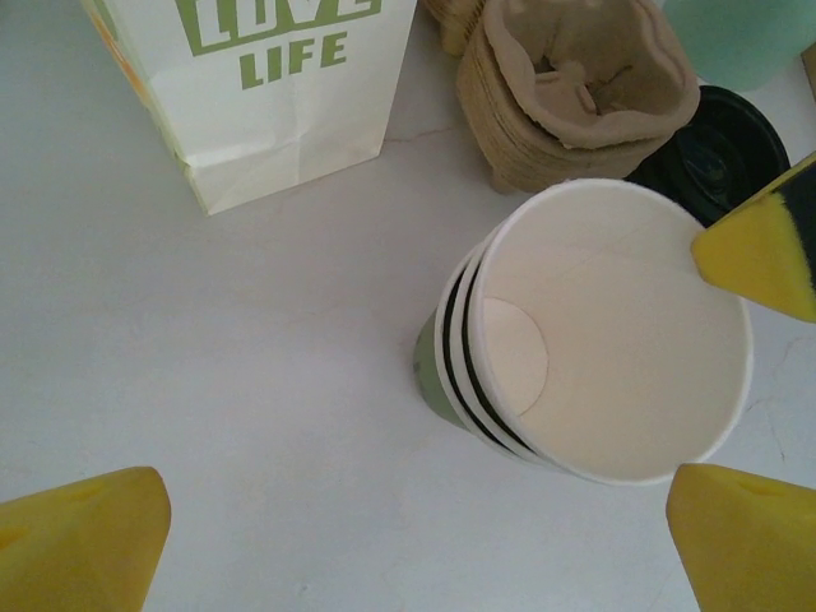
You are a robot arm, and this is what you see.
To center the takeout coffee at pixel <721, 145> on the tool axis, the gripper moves 20.0 cm right and 2.5 cm up.
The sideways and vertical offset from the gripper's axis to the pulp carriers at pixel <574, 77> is 9.5 cm right and 6.6 cm up.
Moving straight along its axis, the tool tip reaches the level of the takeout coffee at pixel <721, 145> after 26.9 cm.
